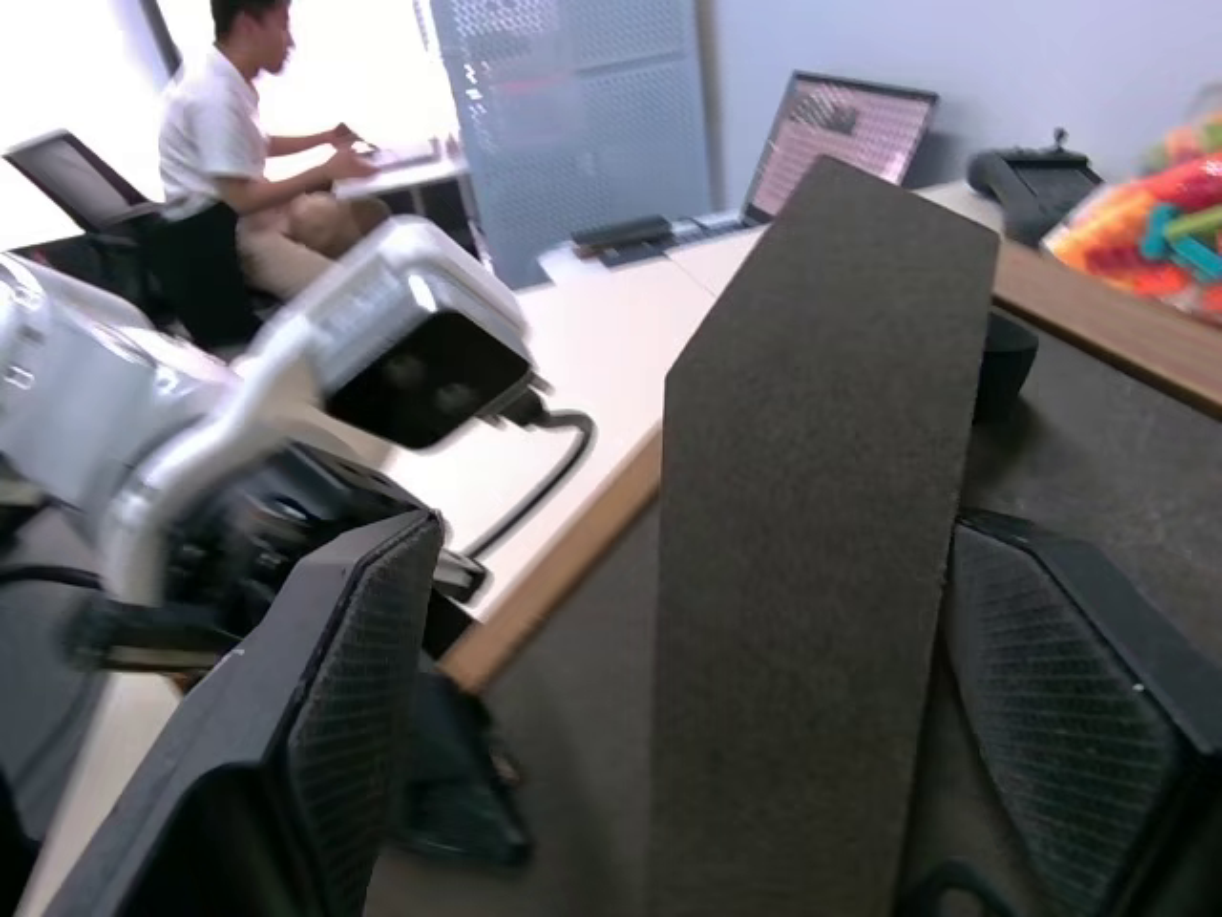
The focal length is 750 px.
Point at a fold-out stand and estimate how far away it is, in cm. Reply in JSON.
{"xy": [810, 553], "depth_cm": 9.2}
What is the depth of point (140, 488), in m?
0.166
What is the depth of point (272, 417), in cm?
17.2
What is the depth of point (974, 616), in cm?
8.7
